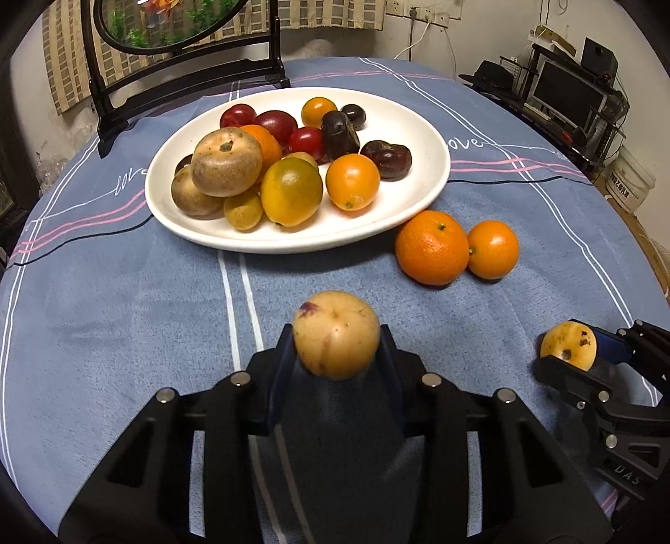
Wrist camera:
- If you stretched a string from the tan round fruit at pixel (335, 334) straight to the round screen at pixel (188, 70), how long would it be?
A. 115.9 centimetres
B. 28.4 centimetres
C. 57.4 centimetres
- A
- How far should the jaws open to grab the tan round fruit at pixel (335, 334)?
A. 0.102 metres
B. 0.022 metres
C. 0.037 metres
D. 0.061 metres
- C
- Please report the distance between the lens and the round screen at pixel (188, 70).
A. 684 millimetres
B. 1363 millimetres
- A
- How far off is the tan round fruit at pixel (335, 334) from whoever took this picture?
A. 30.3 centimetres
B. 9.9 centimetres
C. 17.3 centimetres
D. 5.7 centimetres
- B
